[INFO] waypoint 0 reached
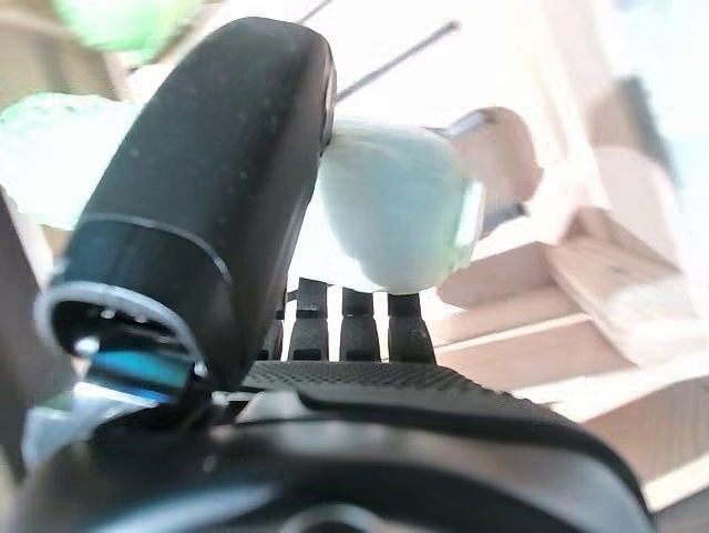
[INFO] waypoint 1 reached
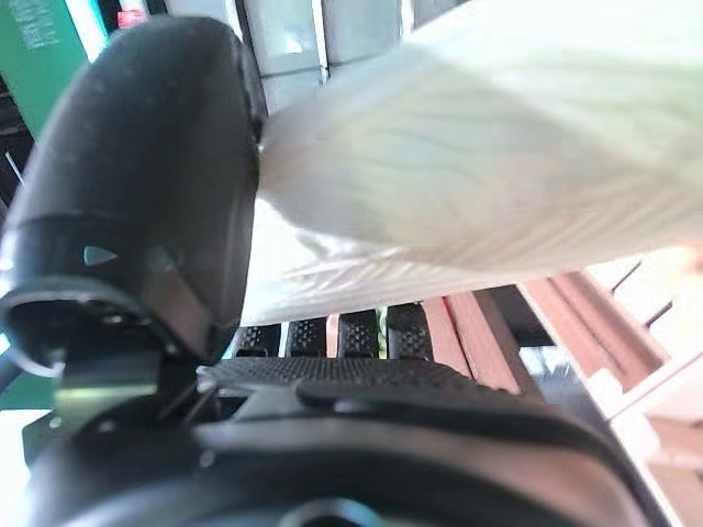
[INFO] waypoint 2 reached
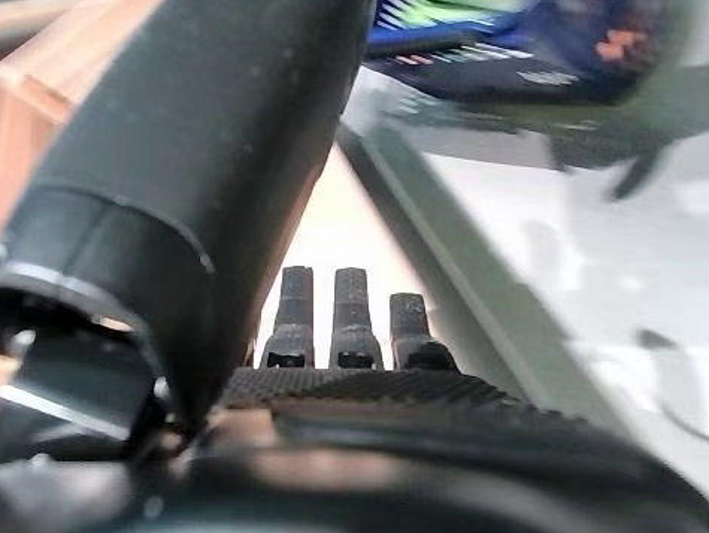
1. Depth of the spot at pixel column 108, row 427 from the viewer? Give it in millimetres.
The range from the camera to the spot at pixel column 108, row 427 is 50 mm.
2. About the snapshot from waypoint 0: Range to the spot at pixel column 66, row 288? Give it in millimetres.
Measured from the camera, the spot at pixel column 66, row 288 is 47 mm away.
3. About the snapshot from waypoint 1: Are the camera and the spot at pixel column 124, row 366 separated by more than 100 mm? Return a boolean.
False
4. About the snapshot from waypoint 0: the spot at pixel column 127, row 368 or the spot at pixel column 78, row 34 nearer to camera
Between the spot at pixel column 127, row 368 and the spot at pixel column 78, row 34, the one that comes first in depth is the spot at pixel column 127, row 368.
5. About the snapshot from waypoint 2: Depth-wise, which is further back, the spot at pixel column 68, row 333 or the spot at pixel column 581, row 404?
Depth comparison of the spot at pixel column 68, row 333 and the spot at pixel column 581, row 404: the farther is the spot at pixel column 581, row 404.
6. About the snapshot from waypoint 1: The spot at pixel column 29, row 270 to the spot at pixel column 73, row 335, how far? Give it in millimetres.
From the spot at pixel column 29, row 270 to the spot at pixel column 73, row 335 it is 12 mm.
